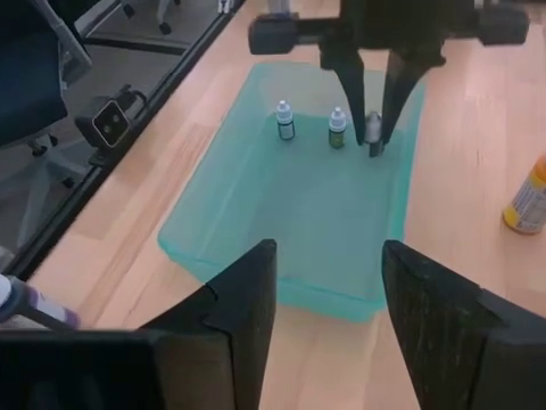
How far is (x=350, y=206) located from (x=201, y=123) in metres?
0.223

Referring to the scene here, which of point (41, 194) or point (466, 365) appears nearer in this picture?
point (466, 365)

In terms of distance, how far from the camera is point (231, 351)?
0.064 metres

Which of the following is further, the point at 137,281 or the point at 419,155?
the point at 419,155

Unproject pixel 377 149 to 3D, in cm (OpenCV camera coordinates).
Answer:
(10.4, -5.5, 36.4)

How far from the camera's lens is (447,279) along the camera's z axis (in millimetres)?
76

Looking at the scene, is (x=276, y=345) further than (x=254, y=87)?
No

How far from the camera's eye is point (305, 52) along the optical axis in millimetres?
514

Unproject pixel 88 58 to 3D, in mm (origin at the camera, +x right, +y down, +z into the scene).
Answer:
(-631, -501, 1289)

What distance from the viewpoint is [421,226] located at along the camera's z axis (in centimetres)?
34.6

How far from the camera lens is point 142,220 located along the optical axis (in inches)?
15.39

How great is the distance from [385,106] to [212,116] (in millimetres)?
252

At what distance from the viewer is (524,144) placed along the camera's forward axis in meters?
0.389

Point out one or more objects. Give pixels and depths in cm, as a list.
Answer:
- tray (217, 222): 37.8 cm

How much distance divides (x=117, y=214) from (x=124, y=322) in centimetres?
12.3

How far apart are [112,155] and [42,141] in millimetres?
1350

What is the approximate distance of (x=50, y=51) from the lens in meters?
1.226

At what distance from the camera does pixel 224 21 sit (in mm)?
618
